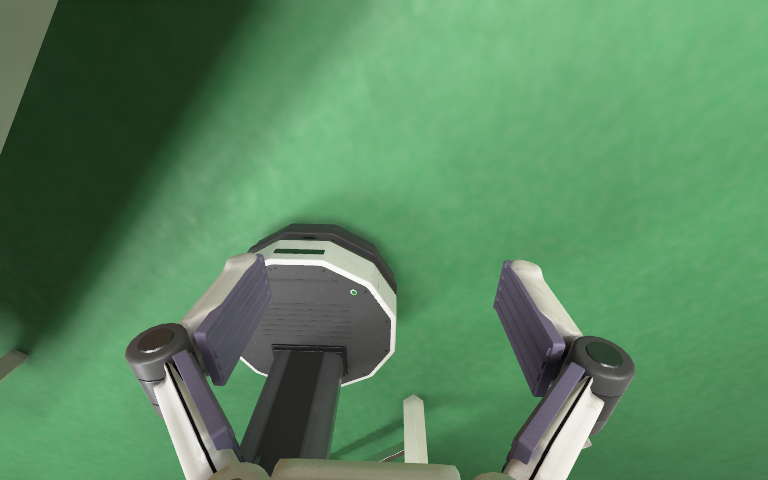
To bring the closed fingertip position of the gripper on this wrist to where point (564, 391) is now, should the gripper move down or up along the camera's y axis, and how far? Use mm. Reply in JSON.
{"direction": "down", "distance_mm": 20}

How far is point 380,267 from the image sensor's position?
1032 mm

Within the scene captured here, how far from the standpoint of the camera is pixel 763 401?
58.86 inches

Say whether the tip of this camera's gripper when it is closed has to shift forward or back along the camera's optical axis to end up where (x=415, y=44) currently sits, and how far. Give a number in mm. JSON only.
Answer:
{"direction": "forward", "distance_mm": 671}

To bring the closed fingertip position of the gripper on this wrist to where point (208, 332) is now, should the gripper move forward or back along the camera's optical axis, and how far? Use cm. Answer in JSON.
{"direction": "back", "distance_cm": 4.2}

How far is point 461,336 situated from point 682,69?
108.0 centimetres

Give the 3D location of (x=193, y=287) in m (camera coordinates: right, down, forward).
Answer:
(-0.740, 0.185, 1.242)

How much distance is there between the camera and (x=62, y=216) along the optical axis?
43.15 inches

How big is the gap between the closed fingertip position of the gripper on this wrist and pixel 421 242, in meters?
0.979

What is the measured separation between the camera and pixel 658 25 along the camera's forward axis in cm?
77.1

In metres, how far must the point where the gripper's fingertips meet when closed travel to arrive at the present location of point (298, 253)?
0.777

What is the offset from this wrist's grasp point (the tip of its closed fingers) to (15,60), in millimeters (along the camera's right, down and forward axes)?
(-348, -187, 167)

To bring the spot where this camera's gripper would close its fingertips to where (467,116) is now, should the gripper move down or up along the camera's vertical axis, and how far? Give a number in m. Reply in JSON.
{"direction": "up", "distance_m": 0.361}

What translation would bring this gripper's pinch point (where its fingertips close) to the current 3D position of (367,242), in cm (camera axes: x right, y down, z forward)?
(-5.4, -0.8, 92.3)

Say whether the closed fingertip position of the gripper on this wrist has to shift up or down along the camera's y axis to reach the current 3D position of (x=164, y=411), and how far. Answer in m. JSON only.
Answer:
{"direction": "down", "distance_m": 0.026}

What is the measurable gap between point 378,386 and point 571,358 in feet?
5.204

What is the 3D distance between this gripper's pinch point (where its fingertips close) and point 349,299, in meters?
0.800

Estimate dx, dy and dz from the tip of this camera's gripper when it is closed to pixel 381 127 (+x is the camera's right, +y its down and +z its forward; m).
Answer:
(-0.006, -0.338, 0.777)

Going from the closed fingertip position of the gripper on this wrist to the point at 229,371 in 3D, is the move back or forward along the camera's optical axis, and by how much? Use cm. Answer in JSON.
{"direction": "back", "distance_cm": 3.0}

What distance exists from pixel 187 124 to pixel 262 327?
63.7 cm
